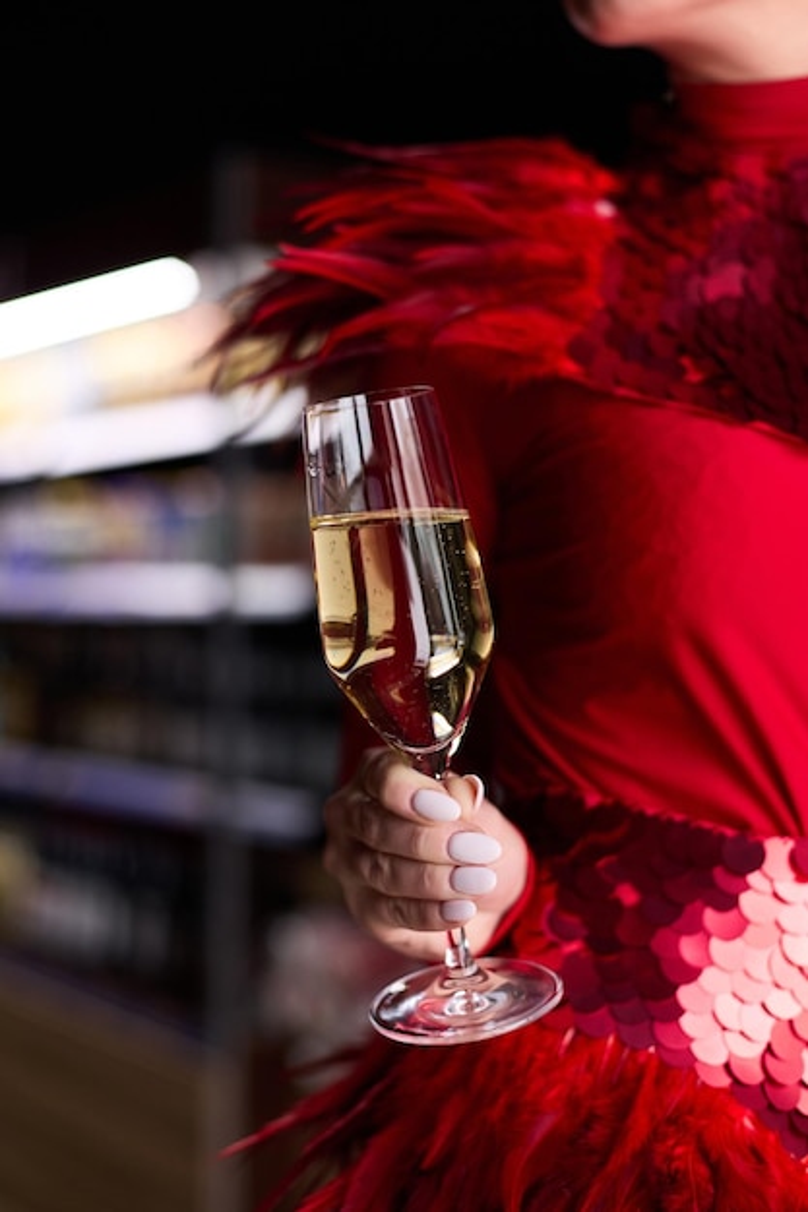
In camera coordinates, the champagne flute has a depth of 712 millimetres.
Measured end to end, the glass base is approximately 66 millimetres.
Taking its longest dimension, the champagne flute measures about 213 millimetres.
